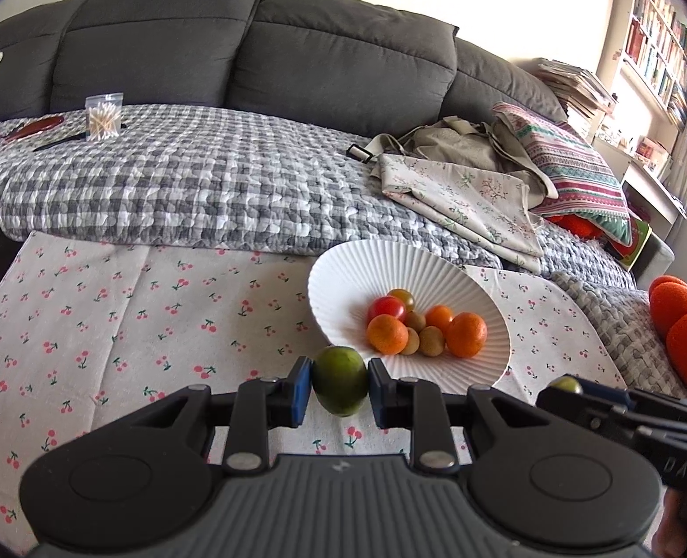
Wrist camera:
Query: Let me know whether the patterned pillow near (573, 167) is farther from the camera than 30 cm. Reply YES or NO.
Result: YES
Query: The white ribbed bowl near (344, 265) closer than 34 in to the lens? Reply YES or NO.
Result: YES
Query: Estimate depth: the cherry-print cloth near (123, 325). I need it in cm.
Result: roughly 24.8 cm
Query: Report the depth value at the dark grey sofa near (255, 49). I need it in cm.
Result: roughly 68.3 cm
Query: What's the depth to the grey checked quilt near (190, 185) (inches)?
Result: roughly 14.0 in
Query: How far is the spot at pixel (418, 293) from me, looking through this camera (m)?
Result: roughly 0.374 m
